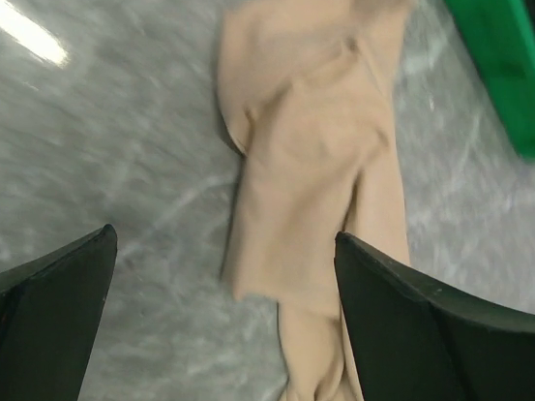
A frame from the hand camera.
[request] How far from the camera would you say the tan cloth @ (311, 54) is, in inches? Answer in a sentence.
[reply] The tan cloth is at a depth of 9.9 in.
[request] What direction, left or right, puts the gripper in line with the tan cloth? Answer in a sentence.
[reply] With the gripper as reference, the tan cloth sits to the right.
